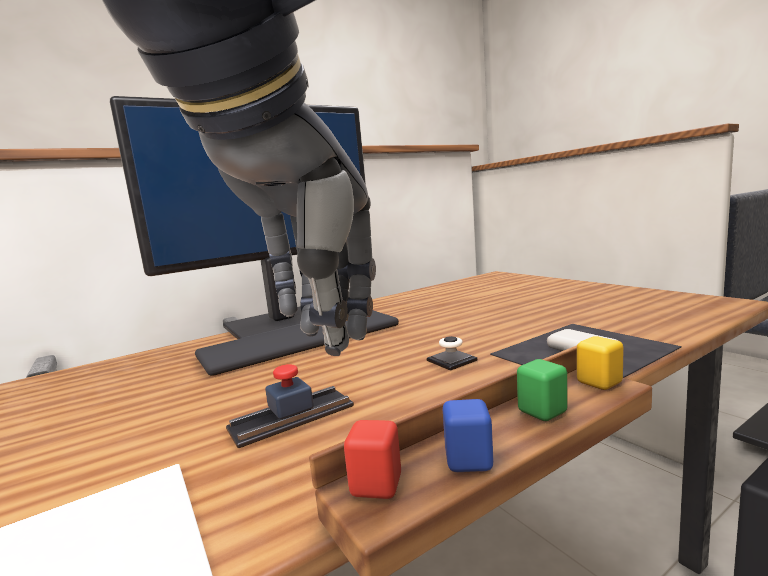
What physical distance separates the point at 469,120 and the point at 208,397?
3.458 m

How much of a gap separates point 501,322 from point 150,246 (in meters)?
0.842

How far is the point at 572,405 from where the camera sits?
528 mm

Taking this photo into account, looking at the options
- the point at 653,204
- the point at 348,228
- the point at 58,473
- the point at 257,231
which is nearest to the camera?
the point at 348,228

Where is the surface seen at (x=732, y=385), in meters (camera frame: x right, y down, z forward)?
(1.736, 0.486, 2.127)

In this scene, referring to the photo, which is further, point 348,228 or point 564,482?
point 564,482

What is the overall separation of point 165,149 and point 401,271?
1.188m

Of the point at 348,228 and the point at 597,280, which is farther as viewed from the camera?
the point at 597,280

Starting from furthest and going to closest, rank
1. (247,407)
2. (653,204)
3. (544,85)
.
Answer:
(544,85)
(653,204)
(247,407)

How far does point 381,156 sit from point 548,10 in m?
2.230

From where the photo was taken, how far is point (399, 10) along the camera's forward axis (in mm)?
3144

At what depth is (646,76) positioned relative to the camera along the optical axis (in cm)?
262.7

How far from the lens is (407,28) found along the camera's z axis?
319.8 cm

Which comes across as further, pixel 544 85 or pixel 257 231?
pixel 544 85

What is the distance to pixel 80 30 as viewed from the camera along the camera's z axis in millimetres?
2175

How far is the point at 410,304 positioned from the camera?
50.46 inches

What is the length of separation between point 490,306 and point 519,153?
2.731m

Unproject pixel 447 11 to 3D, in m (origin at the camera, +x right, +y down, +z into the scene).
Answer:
(0.502, -2.185, 3.374)

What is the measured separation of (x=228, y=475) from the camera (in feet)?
1.698

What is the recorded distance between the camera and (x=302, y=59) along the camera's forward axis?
110.29 inches

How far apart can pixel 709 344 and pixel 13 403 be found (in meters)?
1.319

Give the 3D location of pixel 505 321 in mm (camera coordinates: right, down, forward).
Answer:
(293, 81, 1028)

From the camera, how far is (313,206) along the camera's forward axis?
0.721 ft
